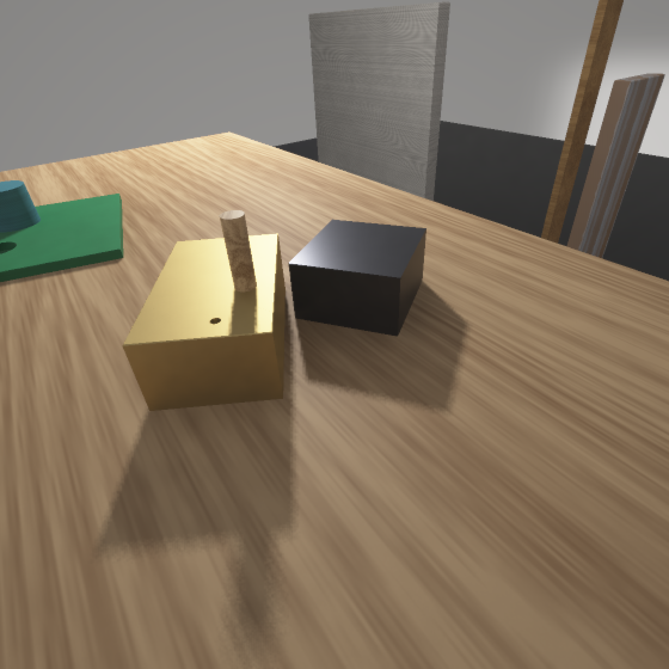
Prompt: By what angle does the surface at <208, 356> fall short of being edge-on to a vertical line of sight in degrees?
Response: around 0°

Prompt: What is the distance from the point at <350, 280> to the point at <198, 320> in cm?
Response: around 9 centimetres

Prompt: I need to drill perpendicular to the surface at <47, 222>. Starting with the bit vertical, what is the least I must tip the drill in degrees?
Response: around 0°

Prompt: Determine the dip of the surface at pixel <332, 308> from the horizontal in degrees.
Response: around 90°

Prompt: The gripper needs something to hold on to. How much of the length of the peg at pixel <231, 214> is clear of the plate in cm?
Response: around 4 centimetres

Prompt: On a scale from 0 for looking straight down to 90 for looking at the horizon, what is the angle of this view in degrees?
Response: around 54°

